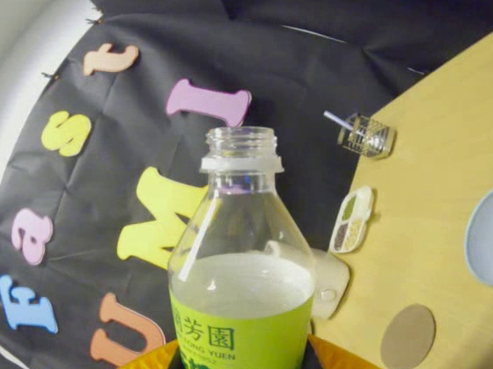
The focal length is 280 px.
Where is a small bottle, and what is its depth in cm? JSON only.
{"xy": [242, 279], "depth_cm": 9.2}
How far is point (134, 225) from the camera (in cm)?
88.3
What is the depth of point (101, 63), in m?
0.85
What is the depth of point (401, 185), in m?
0.48
